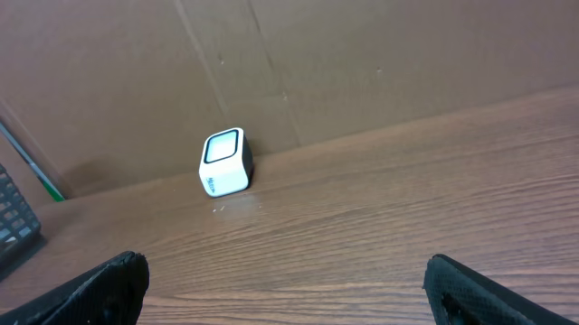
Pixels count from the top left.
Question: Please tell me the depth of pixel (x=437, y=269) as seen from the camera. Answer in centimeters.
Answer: roughly 8.8 cm

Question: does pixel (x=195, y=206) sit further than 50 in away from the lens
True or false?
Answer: false

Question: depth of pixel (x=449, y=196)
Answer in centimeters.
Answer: roughly 36.0 cm

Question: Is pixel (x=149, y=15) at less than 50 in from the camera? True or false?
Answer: true

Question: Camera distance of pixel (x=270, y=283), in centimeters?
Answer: roughly 33.5 cm

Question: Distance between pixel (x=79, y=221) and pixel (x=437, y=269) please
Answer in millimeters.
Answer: roughly 827 mm

